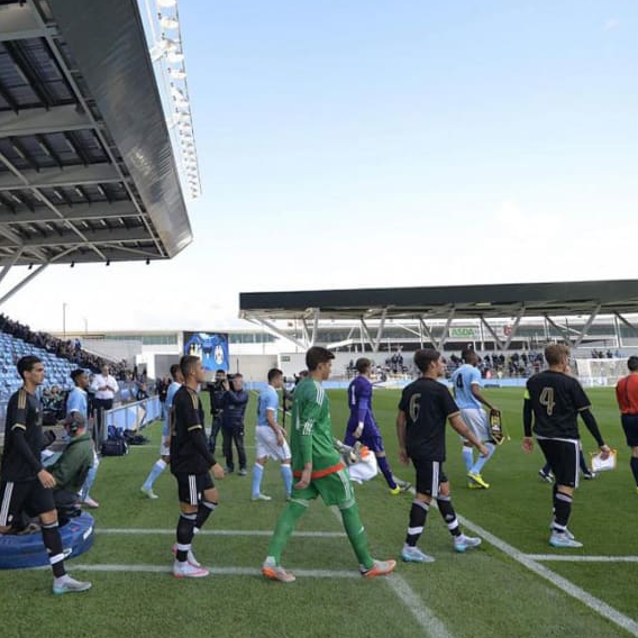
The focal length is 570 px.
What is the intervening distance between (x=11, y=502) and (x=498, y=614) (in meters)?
3.65

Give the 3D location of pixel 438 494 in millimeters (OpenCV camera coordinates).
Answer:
(1105, 1634, 5511)

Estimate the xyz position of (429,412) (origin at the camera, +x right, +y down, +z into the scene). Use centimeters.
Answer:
(101, 86, 539)

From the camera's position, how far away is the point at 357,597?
448cm

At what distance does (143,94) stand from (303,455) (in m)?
13.4

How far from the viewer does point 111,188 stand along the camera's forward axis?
2368 cm

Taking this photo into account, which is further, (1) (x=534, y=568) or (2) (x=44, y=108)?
(2) (x=44, y=108)

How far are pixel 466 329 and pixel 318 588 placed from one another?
66857 mm

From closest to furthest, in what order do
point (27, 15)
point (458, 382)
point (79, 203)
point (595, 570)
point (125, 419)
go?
point (595, 570) < point (458, 382) < point (27, 15) < point (125, 419) < point (79, 203)

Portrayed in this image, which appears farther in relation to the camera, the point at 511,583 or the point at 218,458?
the point at 218,458

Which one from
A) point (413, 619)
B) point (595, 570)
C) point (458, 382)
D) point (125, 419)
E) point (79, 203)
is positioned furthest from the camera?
point (79, 203)

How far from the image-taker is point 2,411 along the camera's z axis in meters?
13.6

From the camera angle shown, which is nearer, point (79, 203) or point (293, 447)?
point (293, 447)

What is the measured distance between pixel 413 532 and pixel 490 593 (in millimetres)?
891

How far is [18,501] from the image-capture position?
4320mm

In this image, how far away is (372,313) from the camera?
60817mm

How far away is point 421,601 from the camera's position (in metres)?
4.41

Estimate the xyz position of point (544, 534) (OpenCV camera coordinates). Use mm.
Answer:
(2370, 2267, 6346)

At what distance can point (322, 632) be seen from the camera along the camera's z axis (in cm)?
384

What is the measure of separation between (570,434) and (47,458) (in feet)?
21.8

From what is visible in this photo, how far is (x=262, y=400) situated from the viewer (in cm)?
805

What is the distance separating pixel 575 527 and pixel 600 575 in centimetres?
167

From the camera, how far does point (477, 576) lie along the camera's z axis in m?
4.97
